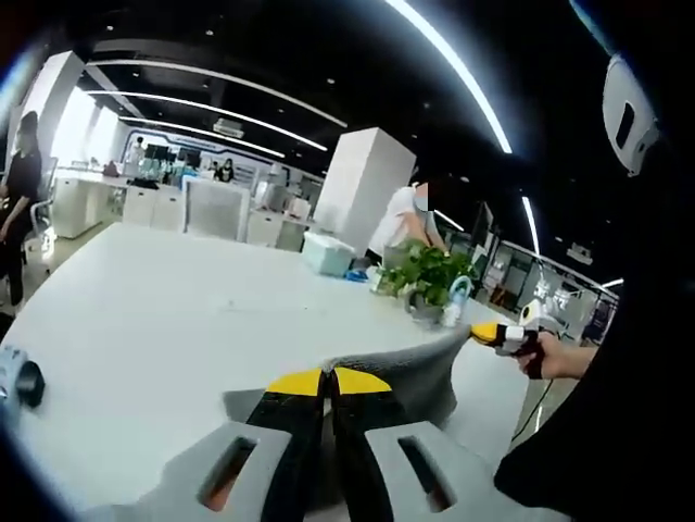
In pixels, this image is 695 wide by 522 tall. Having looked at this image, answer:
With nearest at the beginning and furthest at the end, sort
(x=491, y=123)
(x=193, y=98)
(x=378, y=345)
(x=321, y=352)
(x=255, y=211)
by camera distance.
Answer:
(x=321, y=352) < (x=378, y=345) < (x=491, y=123) < (x=255, y=211) < (x=193, y=98)

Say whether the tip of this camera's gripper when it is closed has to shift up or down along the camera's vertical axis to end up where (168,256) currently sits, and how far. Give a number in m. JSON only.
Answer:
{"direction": "up", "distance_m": 0.074}

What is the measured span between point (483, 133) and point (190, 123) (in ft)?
21.262

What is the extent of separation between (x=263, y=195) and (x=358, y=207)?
5.064ft

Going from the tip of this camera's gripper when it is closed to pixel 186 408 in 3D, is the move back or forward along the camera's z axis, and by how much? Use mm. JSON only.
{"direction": "forward", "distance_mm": 71}

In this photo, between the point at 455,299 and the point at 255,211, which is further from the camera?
the point at 255,211

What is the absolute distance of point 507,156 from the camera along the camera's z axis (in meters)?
2.344

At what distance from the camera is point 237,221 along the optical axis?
1099 mm

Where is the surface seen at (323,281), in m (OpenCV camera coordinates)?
(-0.053, 0.067, 0.889)

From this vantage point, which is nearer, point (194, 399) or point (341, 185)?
point (194, 399)

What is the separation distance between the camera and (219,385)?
0.260 meters

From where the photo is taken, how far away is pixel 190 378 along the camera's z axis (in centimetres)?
24.3

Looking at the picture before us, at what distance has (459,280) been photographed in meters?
0.791

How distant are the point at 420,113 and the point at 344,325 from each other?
313.4cm

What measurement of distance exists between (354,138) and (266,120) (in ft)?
7.173

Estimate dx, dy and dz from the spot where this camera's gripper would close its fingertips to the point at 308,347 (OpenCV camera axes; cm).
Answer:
(-5.3, 11.7, 31.4)

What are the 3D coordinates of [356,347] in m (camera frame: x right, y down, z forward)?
(0.045, 0.188, 0.494)

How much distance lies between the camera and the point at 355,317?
0.658 m

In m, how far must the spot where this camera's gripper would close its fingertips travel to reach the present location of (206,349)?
0.299

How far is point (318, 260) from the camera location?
978 millimetres

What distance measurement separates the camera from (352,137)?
144.88 inches

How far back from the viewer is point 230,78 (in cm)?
244.6

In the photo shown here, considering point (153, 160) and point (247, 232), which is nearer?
point (247, 232)

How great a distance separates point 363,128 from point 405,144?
795 mm

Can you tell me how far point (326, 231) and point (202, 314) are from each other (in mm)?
3175

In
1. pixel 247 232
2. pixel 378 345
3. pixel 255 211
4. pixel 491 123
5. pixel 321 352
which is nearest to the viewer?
pixel 321 352

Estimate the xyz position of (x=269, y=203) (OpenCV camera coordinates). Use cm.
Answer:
(-103.3, -92.2, 337.4)
